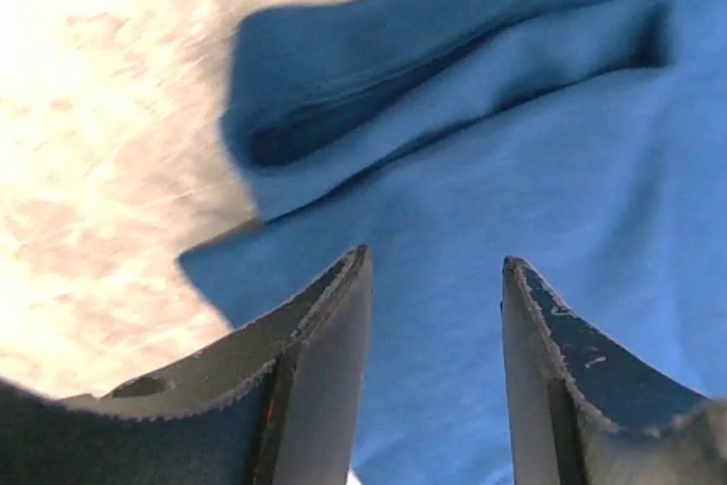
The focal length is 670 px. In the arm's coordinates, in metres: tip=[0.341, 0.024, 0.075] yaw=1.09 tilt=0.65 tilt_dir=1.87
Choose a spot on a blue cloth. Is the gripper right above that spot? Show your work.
Blue cloth: at (705, 87)
Where the gripper would land: (352, 177)
Error right in the picture ≈ 0.137 m
Error up in the picture ≈ 0.010 m
Picture right, in the arm's axes = (cos(yaw), sin(yaw)) = (cos(1.09), sin(1.09)) = (0.462, 0.887)
Picture up, in the arm's axes = (-sin(yaw), cos(yaw)) = (-0.887, 0.462)
Move = error right × picture right + error up × picture up = 0.137 × (0.462, 0.887) + 0.010 × (-0.887, 0.462) = (0.054, 0.126) m
New position = tip + move = (0.341, 0.024) + (0.054, 0.126) = (0.395, 0.150) m
Length of the move = √(0.054² + 0.126²) = 0.137 m
Lined up (within 0.02 m)? 0.137 ≥ 0.02, so no
